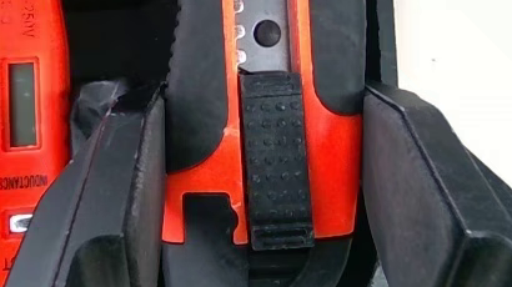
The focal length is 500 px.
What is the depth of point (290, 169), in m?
0.09
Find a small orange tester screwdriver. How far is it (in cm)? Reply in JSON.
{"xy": [24, 35], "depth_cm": 10.0}
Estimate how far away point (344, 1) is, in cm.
9.9
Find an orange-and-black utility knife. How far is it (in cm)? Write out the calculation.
Position in the image: (265, 85)
Endpoints: (180, 8), (363, 12)
Apparent size = √((363 - 180)² + (12 - 8)²) = 183 px
Actual size ≈ 3.7 cm
Depth = focal length × actual size / apparent size = 500 × 3.7 / 183 = 10.1 cm
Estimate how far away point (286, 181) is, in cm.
9.3
